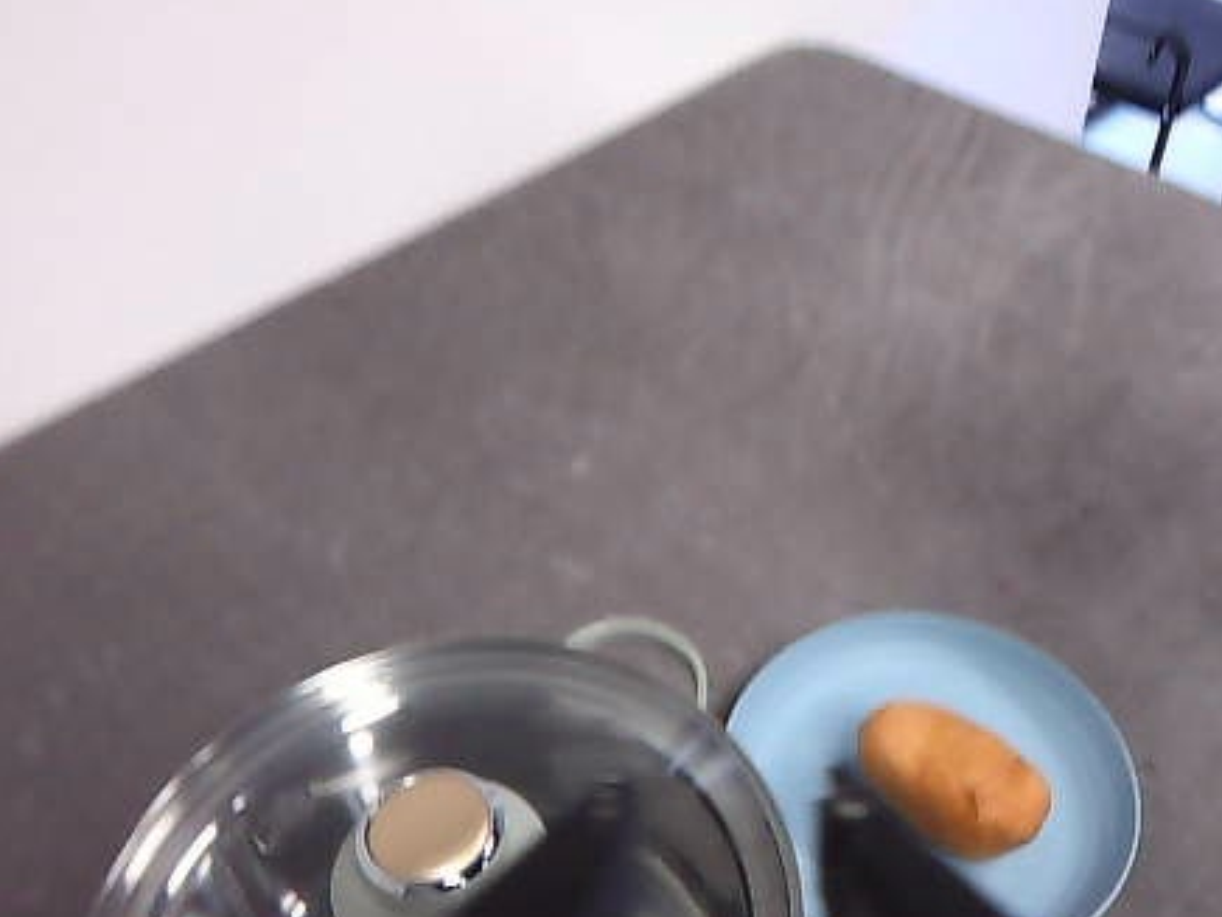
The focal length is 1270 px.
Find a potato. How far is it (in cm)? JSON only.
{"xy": [965, 789], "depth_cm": 57.5}
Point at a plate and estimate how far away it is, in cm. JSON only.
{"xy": [797, 719], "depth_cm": 65.7}
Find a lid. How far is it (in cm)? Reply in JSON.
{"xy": [236, 895], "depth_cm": 46.9}
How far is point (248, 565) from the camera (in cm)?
73.6
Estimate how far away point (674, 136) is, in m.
1.075
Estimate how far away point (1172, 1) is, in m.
2.000
